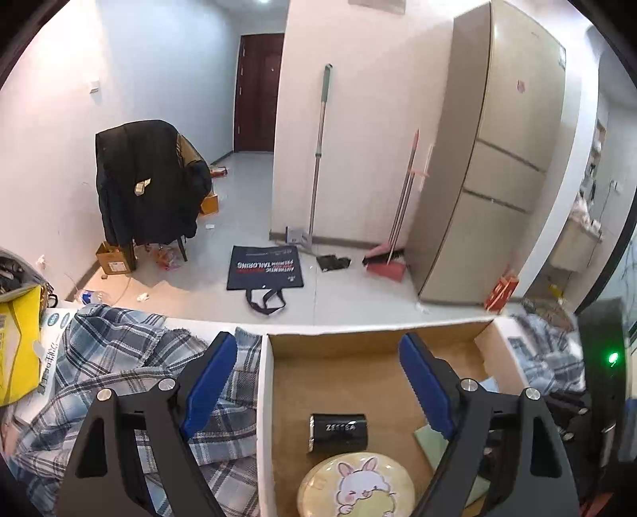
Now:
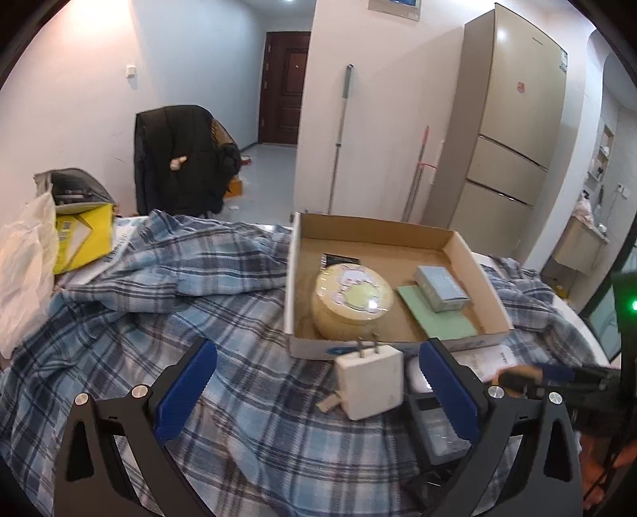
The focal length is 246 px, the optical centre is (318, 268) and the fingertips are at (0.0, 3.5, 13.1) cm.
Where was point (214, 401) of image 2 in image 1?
out of view
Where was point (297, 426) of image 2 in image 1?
out of view
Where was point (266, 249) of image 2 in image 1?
[223, 389]
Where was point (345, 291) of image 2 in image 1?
[346, 513]
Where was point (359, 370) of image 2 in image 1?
out of view
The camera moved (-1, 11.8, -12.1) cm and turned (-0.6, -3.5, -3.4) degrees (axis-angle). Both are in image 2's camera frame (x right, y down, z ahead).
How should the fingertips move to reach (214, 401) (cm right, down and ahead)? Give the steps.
Match in image 1: out of view, so can't triangulate
Depth: about 14.3 cm
Right of the camera: about -7.3 cm
Down from the camera: about 9.4 cm
From the fingertips = (right, down, depth) - fingertips = (-7.3, 9.4, 14.3) - (0.0, 3.5, 13.1) = (-7.3, 5.9, 1.2) cm
Would closing now pinch that exact spot? no
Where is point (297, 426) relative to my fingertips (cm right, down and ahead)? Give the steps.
Match in image 1: out of view, so can't triangulate
Depth: about 15.6 cm
Right of the camera: about -1.5 cm
Down from the camera: about 11.9 cm
From the fingertips = (right, down, depth) - fingertips = (-1.5, 11.9, 15.6) - (0.0, 3.5, 13.1) = (-1.5, 8.4, 2.5) cm
Would closing now pinch that exact spot? no
